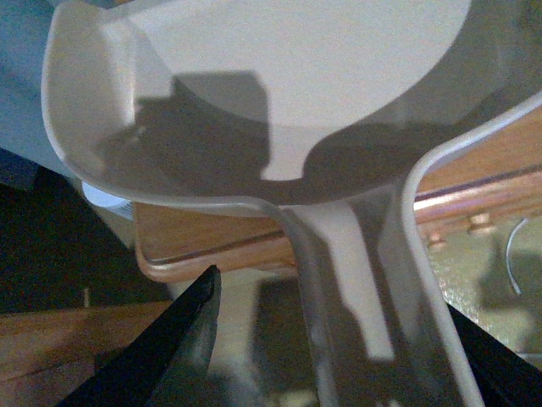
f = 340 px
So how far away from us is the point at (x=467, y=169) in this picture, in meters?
0.160 meters
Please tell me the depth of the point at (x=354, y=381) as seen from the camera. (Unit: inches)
2.8 inches
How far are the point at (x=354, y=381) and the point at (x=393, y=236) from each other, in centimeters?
3.2 centimeters
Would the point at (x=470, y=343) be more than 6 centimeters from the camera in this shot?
yes
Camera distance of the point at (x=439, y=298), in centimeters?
6.5 centimeters
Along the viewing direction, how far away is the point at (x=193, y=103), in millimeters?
186 millimeters
